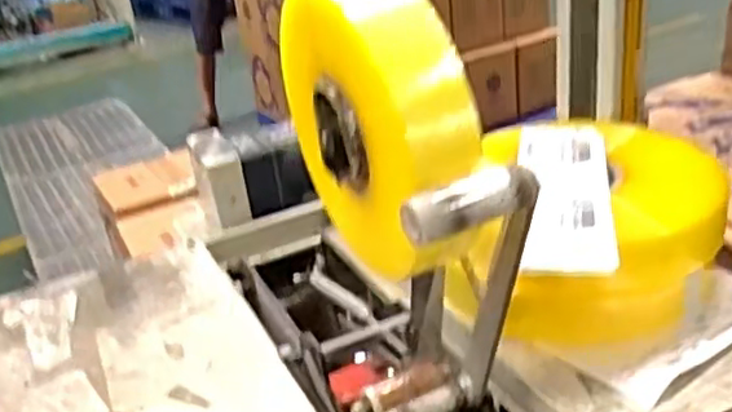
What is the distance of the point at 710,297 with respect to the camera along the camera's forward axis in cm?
72.8

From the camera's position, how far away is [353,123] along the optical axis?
20.98 inches

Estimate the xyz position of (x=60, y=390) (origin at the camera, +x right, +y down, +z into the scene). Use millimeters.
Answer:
(-272, 165, 732)

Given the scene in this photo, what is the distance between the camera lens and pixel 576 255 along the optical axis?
0.644 m

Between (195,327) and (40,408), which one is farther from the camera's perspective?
(195,327)

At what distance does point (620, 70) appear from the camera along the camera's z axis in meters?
0.874

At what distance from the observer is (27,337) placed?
0.817m

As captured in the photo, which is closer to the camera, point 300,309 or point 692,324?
point 692,324

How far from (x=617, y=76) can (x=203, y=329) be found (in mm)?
512

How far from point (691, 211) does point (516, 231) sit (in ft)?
0.907

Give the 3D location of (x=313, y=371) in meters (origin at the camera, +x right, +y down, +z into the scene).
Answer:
(-0.047, 0.149, 0.732)

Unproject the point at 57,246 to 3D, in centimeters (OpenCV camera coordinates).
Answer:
(-85.1, 11.1, 228.2)

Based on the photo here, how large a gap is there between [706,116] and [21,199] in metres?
2.046

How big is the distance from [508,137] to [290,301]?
0.318m

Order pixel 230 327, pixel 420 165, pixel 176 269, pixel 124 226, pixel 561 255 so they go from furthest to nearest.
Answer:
pixel 124 226, pixel 176 269, pixel 230 327, pixel 561 255, pixel 420 165

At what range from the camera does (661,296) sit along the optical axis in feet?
2.305

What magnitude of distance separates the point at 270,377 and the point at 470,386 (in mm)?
180

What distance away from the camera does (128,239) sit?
135.0 centimetres

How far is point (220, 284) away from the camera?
2.881ft

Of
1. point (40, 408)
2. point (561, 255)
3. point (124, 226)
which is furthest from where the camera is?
point (124, 226)

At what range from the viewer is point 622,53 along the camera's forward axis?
0.872 metres

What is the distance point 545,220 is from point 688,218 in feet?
0.438

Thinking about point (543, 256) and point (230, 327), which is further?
point (230, 327)
